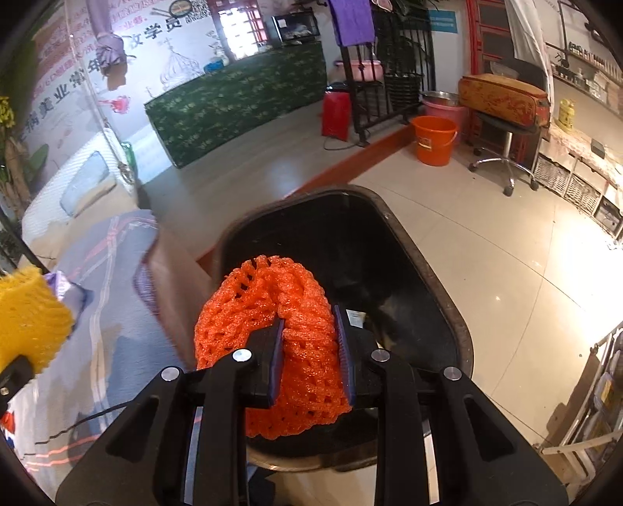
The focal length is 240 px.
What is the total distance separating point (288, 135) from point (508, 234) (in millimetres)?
1587

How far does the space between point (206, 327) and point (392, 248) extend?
7.64 inches

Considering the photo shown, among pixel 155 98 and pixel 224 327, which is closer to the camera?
pixel 224 327

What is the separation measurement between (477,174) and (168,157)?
257.0 centimetres

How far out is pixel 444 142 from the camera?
44.39 inches

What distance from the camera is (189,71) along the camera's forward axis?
5.343ft

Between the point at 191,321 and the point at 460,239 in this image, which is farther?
the point at 460,239

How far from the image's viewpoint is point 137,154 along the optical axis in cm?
177.0

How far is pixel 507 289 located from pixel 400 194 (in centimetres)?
70.5

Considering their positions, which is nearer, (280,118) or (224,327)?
(224,327)

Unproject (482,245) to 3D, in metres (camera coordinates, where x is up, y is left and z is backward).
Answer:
(0.030, -0.718, -0.841)

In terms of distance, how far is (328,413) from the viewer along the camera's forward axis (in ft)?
0.277

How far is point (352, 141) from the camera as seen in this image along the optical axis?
4.447 feet

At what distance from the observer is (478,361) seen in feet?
1.883

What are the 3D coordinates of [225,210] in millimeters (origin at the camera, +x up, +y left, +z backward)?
(216, 455, -1163)

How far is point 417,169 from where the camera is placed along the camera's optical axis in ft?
4.173

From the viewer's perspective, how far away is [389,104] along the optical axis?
4.560 ft
